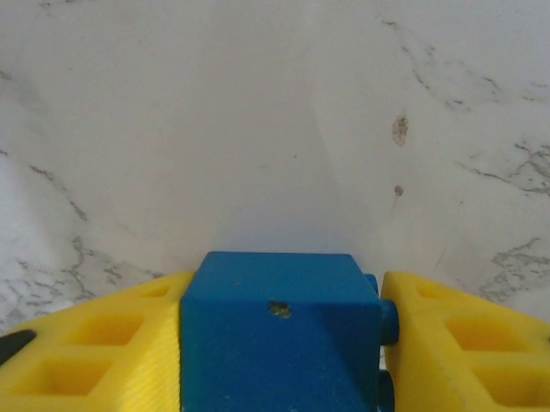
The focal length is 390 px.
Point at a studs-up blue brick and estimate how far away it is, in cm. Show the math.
Position in the image: (284, 329)
Opposite edges: (181, 331), (397, 331)
Apparent size = 397 - 181 = 216 px
Physical size ≈ 4.3 cm
Depth = focal length × physical size / apparent size = 390 × 4.3 / 216 = 7.8 cm
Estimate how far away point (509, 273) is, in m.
0.106
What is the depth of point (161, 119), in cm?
10.0
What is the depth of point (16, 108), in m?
0.099
